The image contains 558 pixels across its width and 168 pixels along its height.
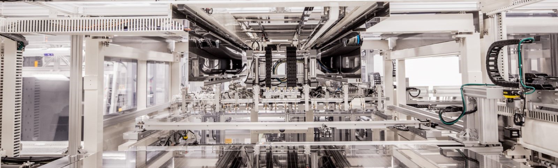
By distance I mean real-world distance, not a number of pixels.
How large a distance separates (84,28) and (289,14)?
5.58 ft

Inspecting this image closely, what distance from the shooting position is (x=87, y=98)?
220 centimetres

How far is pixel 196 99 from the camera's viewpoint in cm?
272

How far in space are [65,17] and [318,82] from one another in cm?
257

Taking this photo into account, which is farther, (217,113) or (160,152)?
(217,113)

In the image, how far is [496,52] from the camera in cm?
165

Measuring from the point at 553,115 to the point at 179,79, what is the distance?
448 cm

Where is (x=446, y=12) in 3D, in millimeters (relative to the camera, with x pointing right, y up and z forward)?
(1755, 747, 2465)

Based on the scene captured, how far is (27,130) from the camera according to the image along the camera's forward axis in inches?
160

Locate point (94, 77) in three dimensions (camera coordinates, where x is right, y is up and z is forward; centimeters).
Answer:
(-174, 6, 222)

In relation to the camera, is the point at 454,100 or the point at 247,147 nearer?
the point at 247,147

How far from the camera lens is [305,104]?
249 cm

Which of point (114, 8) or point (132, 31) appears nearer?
point (132, 31)

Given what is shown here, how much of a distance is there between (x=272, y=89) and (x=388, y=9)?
1.56m

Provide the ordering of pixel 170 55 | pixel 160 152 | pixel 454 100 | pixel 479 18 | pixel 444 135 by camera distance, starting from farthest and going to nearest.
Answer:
pixel 170 55 → pixel 454 100 → pixel 444 135 → pixel 479 18 → pixel 160 152

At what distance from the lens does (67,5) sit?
6.75ft

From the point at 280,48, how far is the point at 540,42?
9.68 feet

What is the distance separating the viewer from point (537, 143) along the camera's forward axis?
1723 millimetres

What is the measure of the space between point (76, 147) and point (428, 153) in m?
3.26

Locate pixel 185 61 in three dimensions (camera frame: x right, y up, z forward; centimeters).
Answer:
(-202, 49, 505)

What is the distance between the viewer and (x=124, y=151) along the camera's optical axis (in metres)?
1.64

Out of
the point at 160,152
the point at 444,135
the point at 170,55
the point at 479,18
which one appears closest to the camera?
the point at 160,152

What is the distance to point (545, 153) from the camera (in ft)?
5.40
